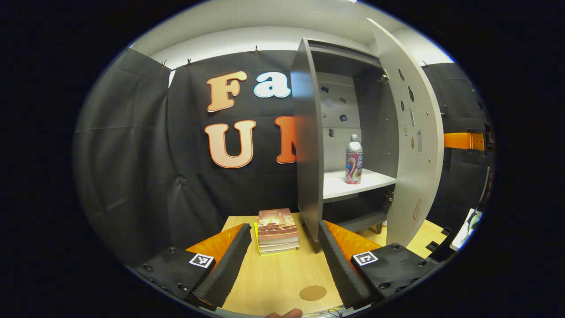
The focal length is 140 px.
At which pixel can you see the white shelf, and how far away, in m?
(353, 184), 0.147 m

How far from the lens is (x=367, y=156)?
0.662 ft

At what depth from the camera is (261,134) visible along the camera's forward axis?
26.6 centimetres

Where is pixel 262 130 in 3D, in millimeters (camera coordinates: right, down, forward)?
(-36, -69, 265)

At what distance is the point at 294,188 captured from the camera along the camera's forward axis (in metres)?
0.293

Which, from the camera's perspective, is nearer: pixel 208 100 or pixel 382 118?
pixel 382 118

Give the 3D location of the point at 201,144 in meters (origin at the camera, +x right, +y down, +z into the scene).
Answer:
(-0.168, -0.040, 0.260)

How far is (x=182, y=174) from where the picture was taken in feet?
0.861

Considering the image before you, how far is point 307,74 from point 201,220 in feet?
1.283

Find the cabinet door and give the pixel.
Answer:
[415,145]

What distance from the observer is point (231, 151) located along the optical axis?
266 mm

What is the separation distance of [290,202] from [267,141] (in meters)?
0.156

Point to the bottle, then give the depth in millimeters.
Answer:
(353, 160), 140 millimeters

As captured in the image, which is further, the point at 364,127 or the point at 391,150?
the point at 364,127

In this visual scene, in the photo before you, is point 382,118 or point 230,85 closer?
point 382,118

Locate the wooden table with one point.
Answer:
[278,278]

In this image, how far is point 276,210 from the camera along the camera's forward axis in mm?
222

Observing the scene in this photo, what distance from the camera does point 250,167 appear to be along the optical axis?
0.275 m

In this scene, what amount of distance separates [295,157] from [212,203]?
0.222 meters

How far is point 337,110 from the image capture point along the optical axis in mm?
211

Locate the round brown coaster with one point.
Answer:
[313,292]

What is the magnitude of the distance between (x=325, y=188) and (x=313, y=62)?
150 mm
